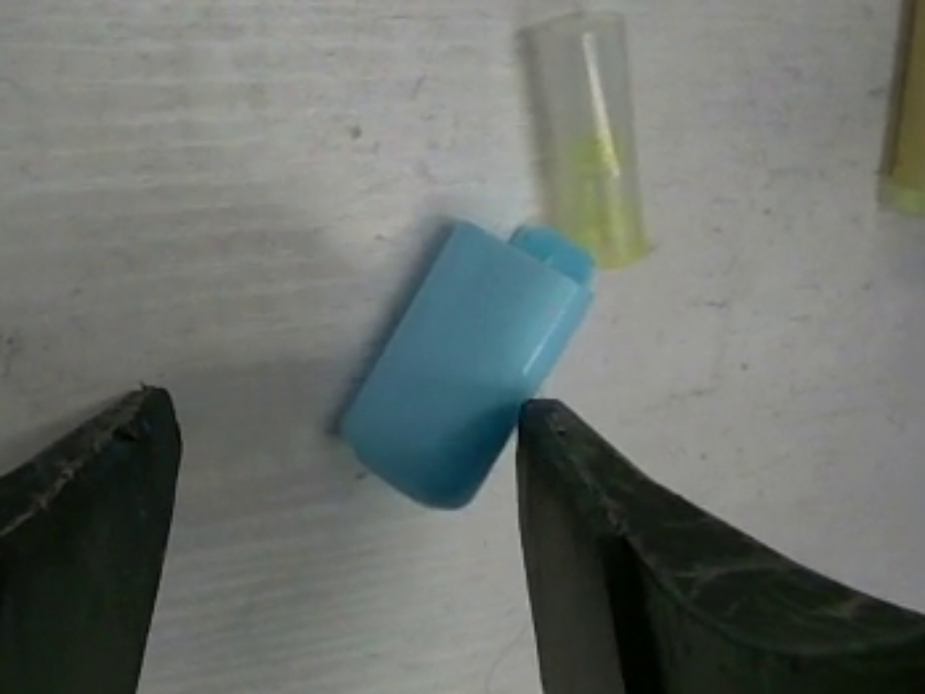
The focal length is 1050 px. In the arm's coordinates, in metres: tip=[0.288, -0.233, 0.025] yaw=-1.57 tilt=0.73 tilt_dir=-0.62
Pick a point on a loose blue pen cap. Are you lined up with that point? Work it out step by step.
Loose blue pen cap: at (466, 360)
Going straight down, the gripper lands at: (305, 388)
Error right in the picture ≈ 0.018 m
Error up in the picture ≈ 0.007 m
Picture right, in the arm's axes = (cos(yaw), sin(yaw)) = (cos(-1.57), sin(-1.57)) = (0.001, -1.000)
Picture up, in the arm's axes = (-sin(yaw), cos(yaw)) = (1.000, 0.001)
Move = error right · picture right + error up · picture up = 0.018 · (0.001, -1.000) + 0.007 · (1.000, 0.001) = (0.007, -0.018) m
New position = tip + move = (0.288, -0.233) + (0.007, -0.018) = (0.295, -0.251) m
Length of the move = √(0.007² + (-0.018)²) = 0.019 m
Lined up (within 0.02 m)? 0.019 < 0.02, so yes
